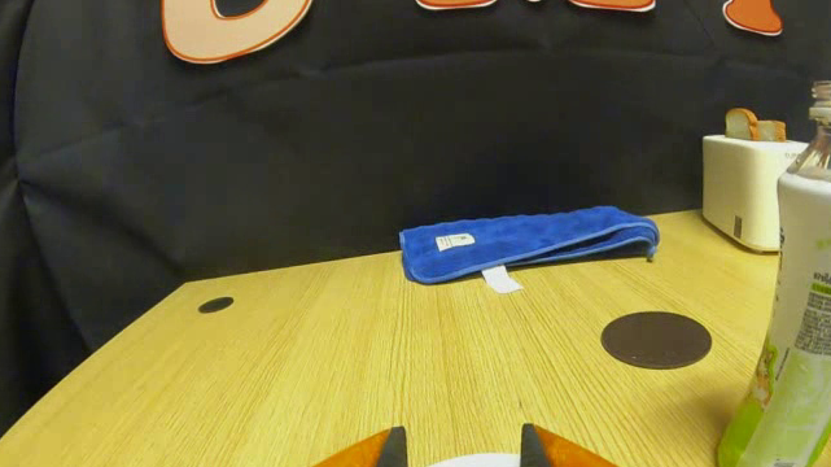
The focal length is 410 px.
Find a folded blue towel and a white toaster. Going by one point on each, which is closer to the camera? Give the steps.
Folded blue towel: pixel (529, 241), depth ≈ 55.2 cm
White toaster: pixel (748, 186), depth ≈ 41.1 cm
Compare the depths: 41.1 < 55.2
Closer to the camera: white toaster
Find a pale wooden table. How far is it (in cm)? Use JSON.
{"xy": [301, 361], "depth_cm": 36.6}
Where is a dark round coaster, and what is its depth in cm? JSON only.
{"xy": [657, 340], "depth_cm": 31.7}
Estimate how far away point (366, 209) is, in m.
0.625
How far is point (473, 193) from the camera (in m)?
0.617
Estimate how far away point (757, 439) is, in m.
0.145
